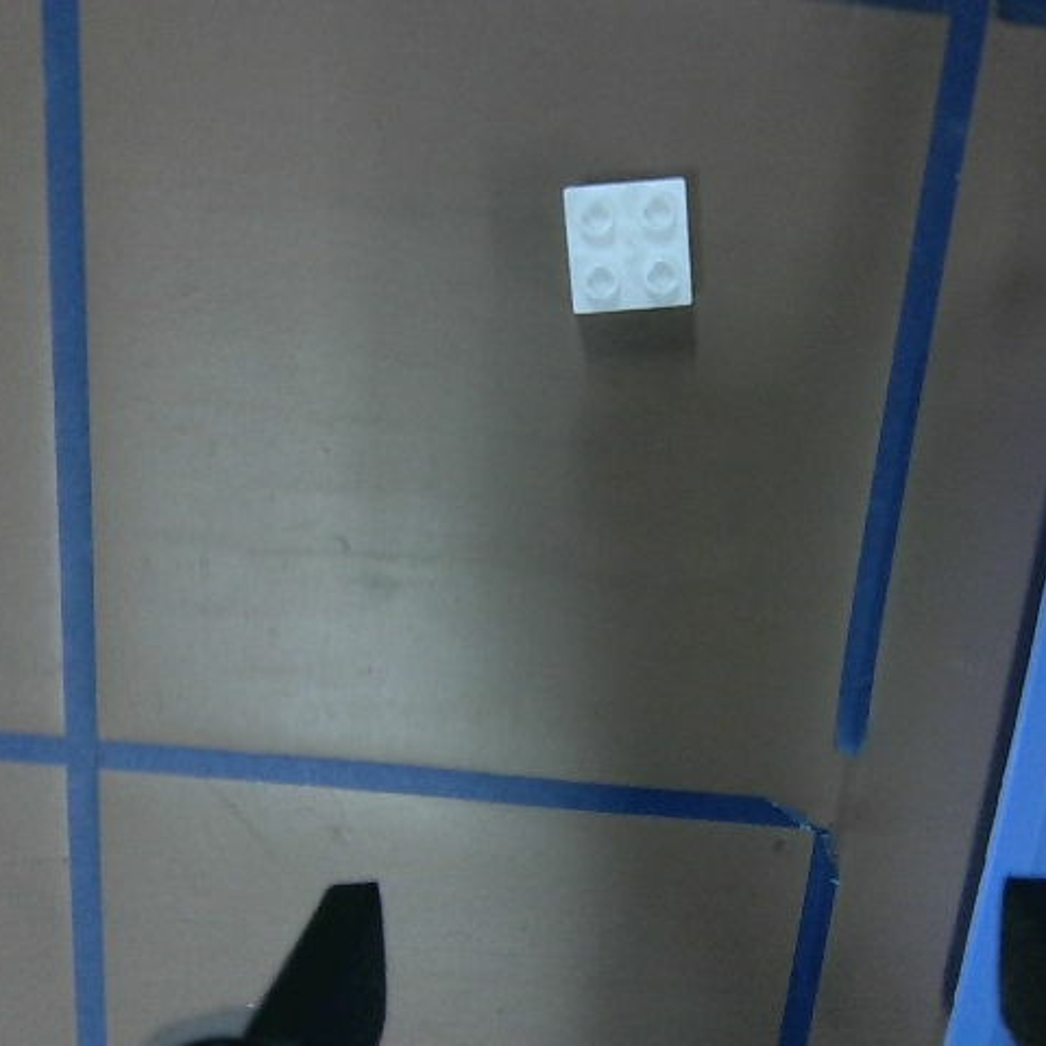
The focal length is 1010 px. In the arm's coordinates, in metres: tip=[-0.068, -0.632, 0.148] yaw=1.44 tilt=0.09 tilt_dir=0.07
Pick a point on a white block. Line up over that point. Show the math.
White block: pixel (624, 227)
Going straight down, the gripper lands at: (652, 611)
Gap right in the image ≈ -0.006 m
Gap up in the image ≈ 0.113 m
Image right, in the arm's axes = (cos(yaw), sin(yaw)) = (cos(1.44), sin(1.44)) = (0.130, 0.991)
Image up, in the arm's axes = (-sin(yaw), cos(yaw)) = (-0.991, 0.130)
Move = gap right * image right + gap up * image up = -0.006 * (0.130, 0.991) + 0.113 * (-0.991, 0.130) = (-0.113, 0.009) m
Goal = tip + move = (-0.068, -0.632) + (-0.113, 0.009) = (-0.181, -0.623) m
Distance to move = sqrt((-0.113)^2 + 0.009^2) = 0.113 m
Lined up before moving (within 0.02 m)? 0.113 >= 0.02, so no
